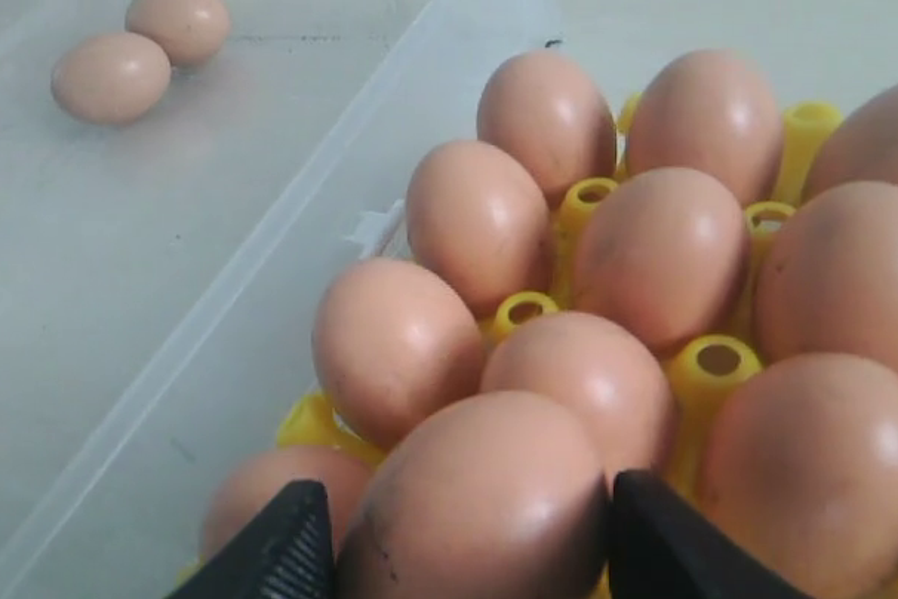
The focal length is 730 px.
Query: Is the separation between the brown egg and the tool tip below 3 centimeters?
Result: Yes
